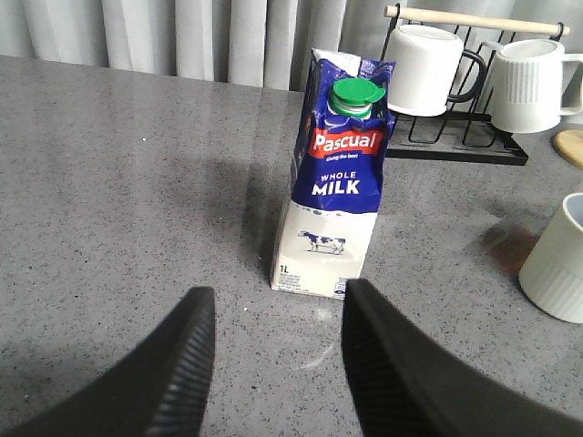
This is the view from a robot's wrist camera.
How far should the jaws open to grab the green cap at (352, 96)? Around 1.2 inches across.
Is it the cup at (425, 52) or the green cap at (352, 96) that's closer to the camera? It's the green cap.
